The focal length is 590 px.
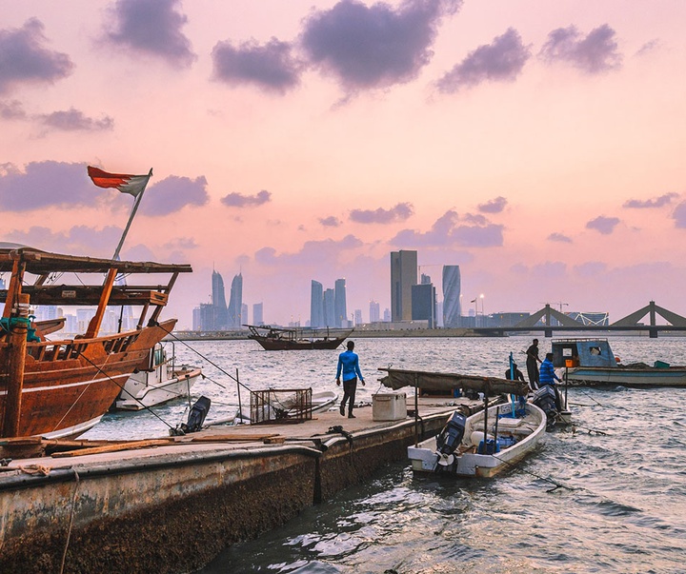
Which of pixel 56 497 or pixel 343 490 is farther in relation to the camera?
pixel 343 490

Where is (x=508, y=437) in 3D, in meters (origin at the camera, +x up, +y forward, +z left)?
(-4.58, 17.91, -5.03)

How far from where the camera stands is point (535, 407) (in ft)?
70.9

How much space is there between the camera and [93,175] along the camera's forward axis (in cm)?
1758

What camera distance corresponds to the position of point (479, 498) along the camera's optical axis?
13.5 metres

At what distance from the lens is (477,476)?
14594 millimetres

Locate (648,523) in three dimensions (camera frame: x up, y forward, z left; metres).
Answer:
(-4.78, 11.91, -6.18)

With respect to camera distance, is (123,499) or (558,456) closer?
(123,499)

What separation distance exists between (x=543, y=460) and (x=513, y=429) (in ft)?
4.17

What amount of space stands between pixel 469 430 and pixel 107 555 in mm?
11929

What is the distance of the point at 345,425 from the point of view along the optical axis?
15656mm

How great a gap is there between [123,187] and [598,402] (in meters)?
27.0

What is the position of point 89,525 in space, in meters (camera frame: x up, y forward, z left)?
(-3.09, 7.60, 3.28)

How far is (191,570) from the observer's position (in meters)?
8.86

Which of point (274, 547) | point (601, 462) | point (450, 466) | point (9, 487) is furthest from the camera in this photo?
point (601, 462)

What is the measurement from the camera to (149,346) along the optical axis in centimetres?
1936

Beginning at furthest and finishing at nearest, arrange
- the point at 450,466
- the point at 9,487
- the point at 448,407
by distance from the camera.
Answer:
the point at 448,407 > the point at 450,466 > the point at 9,487

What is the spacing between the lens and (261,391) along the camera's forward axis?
17.5 metres

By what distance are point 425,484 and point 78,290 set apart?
11.8m

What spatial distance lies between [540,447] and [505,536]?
8774 millimetres

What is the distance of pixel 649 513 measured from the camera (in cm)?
1252

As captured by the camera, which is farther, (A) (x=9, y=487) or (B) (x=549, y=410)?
(B) (x=549, y=410)

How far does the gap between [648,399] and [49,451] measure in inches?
1286
